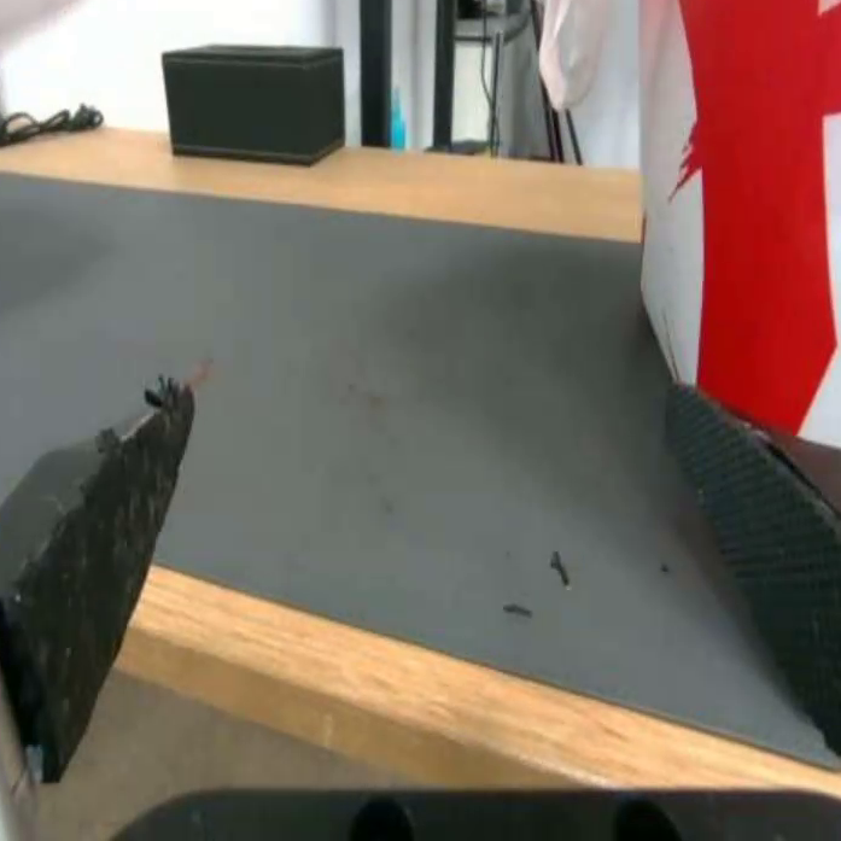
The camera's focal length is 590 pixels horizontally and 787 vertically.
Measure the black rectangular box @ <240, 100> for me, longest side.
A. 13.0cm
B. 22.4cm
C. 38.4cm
B.
